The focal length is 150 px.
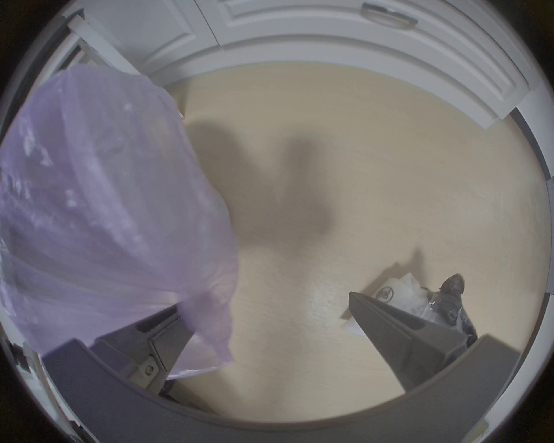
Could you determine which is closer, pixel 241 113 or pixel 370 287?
pixel 370 287

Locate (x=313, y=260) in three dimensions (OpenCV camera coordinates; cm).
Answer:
(5.2, 5.5, 20.4)

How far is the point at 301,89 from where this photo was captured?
25.1cm

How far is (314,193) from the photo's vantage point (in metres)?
0.22

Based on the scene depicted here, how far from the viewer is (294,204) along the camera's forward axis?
22.1 centimetres

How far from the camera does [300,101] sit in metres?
0.25

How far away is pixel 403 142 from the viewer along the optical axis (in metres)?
0.20

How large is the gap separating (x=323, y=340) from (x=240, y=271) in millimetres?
168

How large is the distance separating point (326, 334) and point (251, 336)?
119 mm

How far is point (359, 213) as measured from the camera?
200 millimetres

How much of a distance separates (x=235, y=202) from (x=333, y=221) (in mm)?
157

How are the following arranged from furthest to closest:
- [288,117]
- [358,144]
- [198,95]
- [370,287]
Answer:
[198,95] → [288,117] → [358,144] → [370,287]

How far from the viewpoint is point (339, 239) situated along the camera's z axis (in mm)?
201

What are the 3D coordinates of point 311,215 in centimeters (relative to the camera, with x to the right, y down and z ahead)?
(5.0, -0.9, 21.4)

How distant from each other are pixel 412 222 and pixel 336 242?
0.422ft

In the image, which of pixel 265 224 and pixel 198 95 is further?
pixel 198 95

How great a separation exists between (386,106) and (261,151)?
27.2 centimetres

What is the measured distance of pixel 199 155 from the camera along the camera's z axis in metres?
0.28

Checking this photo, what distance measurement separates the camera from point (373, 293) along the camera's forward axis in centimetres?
17.9

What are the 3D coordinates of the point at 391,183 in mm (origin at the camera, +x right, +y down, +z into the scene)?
(179, -59, 194)

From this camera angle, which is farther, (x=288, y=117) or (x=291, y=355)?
(x=288, y=117)

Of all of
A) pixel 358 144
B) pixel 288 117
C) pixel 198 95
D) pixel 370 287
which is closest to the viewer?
pixel 370 287

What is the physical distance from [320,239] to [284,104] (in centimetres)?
26.8
